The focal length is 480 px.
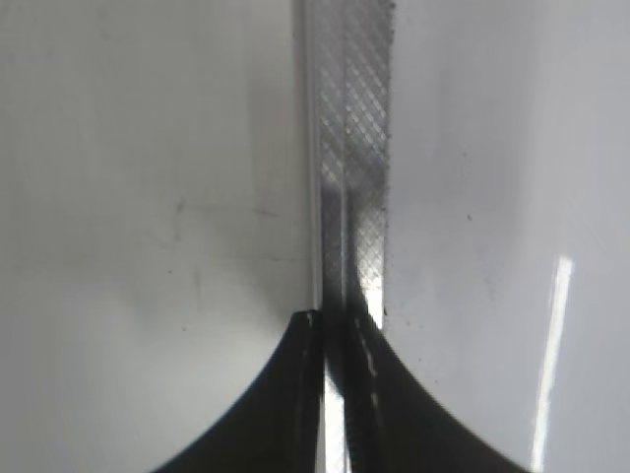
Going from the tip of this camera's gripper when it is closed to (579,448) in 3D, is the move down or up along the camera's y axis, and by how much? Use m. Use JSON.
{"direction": "down", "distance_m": 0.027}

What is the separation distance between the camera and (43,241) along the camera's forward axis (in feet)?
0.343

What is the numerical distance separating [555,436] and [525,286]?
1.79 inches

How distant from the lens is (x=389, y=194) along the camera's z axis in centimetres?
10.7

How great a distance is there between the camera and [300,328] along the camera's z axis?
0.106 meters

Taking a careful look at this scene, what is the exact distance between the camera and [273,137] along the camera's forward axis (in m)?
0.103

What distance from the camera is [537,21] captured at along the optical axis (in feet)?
0.316

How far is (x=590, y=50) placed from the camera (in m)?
0.098

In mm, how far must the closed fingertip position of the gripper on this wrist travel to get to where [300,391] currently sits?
36

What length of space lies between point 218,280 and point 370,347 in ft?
0.127

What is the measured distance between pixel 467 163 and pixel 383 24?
34 millimetres

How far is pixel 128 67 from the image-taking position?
9.5 cm

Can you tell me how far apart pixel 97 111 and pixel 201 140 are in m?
0.020

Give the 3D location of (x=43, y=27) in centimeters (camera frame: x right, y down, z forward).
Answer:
(-5.2, -3.7, 9.2)

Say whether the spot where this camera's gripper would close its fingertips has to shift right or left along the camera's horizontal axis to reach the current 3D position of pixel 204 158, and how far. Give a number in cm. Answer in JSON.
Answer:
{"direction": "left", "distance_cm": 2.6}

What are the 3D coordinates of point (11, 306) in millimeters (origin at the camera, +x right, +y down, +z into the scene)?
(-68, 19, 108)

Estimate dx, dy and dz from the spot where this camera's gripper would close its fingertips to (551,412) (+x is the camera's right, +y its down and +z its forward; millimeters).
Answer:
(58, 16, 6)

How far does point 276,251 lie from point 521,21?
70 mm

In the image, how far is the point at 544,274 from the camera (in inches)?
4.42

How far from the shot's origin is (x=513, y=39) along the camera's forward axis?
98 mm

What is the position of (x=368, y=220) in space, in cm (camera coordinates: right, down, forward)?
(1.1, -0.1, 10.8)

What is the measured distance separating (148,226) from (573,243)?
9.4 centimetres
